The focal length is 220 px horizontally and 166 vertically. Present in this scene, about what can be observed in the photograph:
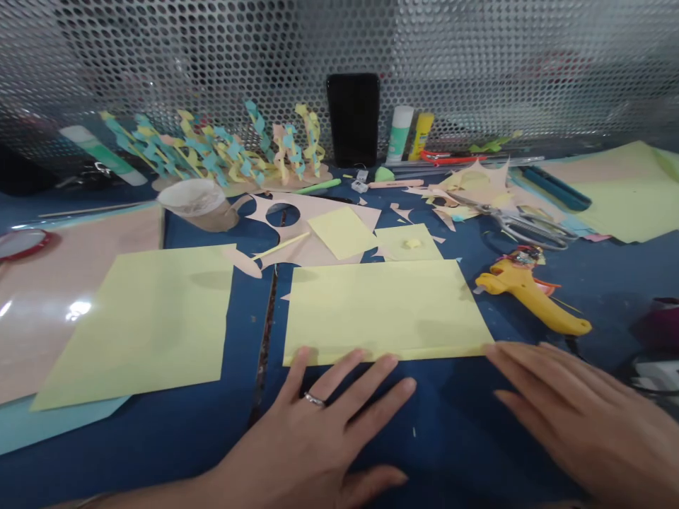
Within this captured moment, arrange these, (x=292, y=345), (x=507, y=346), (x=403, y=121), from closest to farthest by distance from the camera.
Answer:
(x=507, y=346) < (x=292, y=345) < (x=403, y=121)

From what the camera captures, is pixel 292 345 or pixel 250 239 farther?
pixel 250 239

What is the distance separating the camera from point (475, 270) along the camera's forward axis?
0.863ft

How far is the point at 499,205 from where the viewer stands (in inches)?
13.01

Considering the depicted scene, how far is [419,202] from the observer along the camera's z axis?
349 millimetres

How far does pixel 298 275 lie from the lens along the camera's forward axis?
0.930 ft

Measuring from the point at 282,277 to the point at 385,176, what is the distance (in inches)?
11.22

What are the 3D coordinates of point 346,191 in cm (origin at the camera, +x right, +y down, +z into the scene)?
(1.3, -14.1, 37.7)

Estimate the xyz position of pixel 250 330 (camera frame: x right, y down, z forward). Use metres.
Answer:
(-0.094, 0.108, 0.247)

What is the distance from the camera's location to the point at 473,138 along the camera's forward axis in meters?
0.408

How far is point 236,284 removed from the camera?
0.284 metres

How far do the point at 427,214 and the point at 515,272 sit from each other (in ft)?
0.516

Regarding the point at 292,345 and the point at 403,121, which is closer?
the point at 292,345

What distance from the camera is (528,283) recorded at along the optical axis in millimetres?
226

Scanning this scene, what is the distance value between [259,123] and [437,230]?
35.8 cm

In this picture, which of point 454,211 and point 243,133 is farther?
point 243,133

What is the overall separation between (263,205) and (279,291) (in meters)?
0.159

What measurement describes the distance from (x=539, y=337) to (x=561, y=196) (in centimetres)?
29.5

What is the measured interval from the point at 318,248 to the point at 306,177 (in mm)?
209

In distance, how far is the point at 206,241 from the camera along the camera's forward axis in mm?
337

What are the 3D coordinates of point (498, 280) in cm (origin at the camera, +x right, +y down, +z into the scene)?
(17.7, 3.8, 23.3)

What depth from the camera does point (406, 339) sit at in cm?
22.2

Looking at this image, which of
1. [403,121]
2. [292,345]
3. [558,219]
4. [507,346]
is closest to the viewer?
[507,346]
